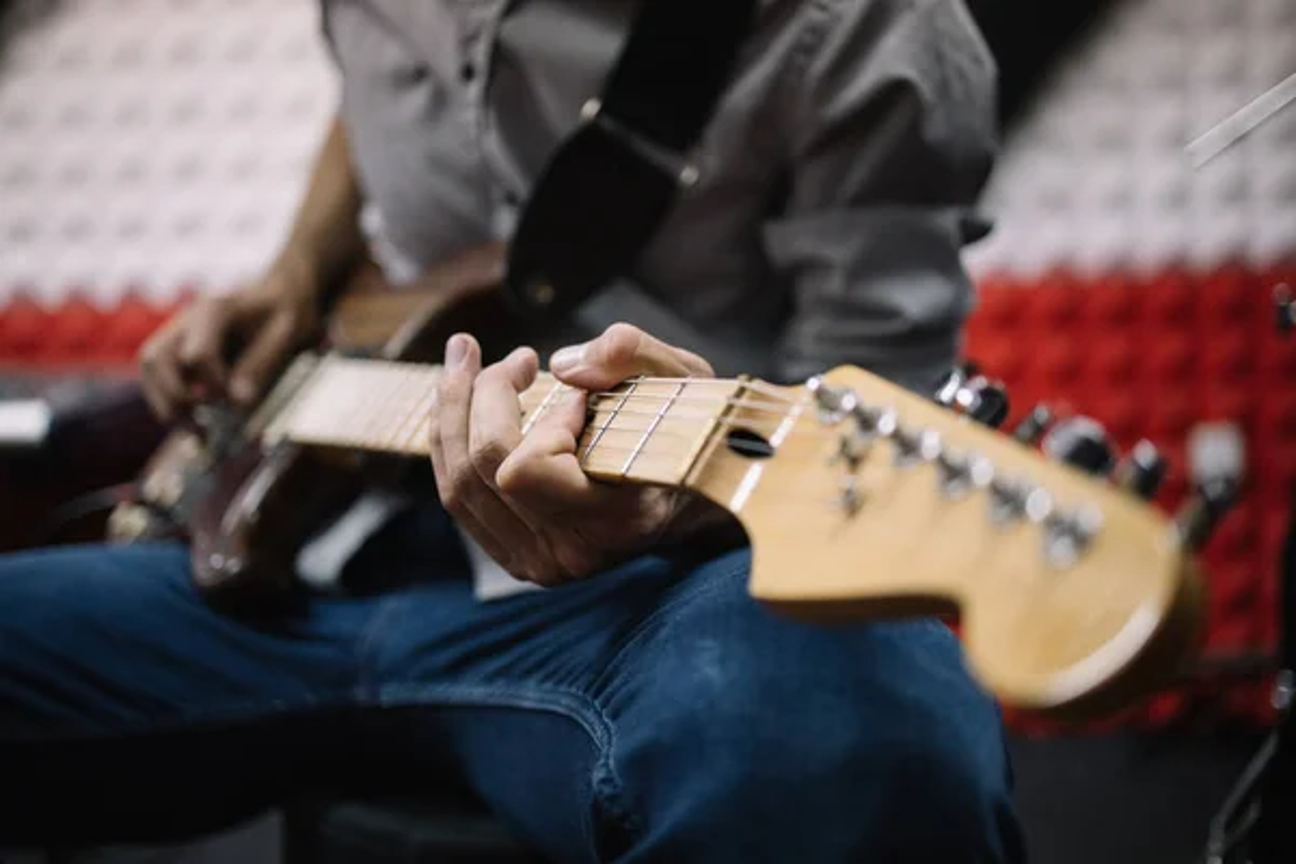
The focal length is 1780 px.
If I drew a straight line from the guitar body located at <290, 478> to the electric guitar located at <800, 504>, how long would it be (mm)? Answer: approx. 535 millimetres
Depth to point <763, 523>, please. Measure in mm. Answer: approx. 703 millimetres
Is the electric guitar or is the guitar body the farther one from the camera? Answer: the guitar body
whats closer to the camera point <7, 493> or point <227, 355> Answer: point <227, 355>
From where this photo was taken, how far away is point <68, 631> (mm)? Answer: approx. 1100 millimetres
